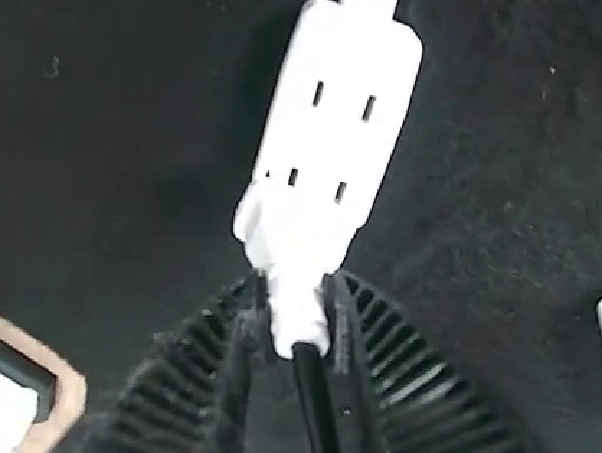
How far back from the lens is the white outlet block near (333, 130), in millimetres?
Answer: Roughly 148 mm.
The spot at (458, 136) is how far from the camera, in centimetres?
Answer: Roughly 16.8 cm.
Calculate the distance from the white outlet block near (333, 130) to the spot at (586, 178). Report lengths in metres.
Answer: Roughly 0.075 m.
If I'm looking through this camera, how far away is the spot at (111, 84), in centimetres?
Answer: Roughly 16.3 cm.
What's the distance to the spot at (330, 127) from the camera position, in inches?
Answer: Roughly 5.8 in.
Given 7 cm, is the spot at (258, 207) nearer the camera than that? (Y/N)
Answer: N.
